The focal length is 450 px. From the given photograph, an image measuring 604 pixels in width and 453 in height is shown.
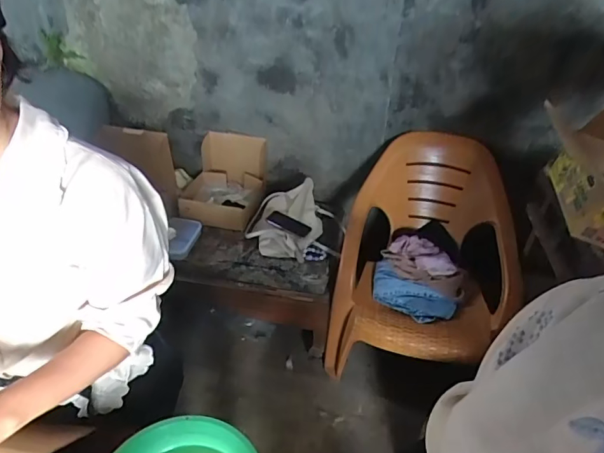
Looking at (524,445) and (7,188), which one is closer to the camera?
(524,445)

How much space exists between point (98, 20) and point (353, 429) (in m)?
1.62

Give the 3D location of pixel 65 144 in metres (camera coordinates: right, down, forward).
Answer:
(-0.279, -0.096, 0.524)

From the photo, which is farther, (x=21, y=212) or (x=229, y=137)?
(x=229, y=137)

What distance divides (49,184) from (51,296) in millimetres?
148

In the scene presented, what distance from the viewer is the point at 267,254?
156.4 cm

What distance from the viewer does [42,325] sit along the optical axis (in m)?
0.57

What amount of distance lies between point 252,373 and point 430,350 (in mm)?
630

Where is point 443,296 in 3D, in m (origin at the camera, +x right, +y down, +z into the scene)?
(0.488, 0.240, 1.536)

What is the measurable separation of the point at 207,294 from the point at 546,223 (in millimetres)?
1141

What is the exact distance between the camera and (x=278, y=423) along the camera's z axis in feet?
4.84

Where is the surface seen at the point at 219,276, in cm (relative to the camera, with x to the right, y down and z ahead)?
(-27.9, 16.9, 150.9)

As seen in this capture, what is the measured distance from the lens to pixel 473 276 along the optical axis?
5.225ft

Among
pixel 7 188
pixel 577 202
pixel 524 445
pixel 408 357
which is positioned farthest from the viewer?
pixel 408 357

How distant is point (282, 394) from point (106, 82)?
4.288 feet

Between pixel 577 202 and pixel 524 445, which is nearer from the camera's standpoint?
pixel 524 445

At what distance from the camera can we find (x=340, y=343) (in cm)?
151.8

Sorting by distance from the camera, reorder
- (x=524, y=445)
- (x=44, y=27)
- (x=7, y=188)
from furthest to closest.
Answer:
(x=44, y=27), (x=7, y=188), (x=524, y=445)

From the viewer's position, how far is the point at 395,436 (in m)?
1.43

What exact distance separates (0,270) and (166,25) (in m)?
1.19

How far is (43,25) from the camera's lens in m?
1.51

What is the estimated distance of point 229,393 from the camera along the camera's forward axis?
1504 mm

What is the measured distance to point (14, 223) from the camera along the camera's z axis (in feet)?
1.68
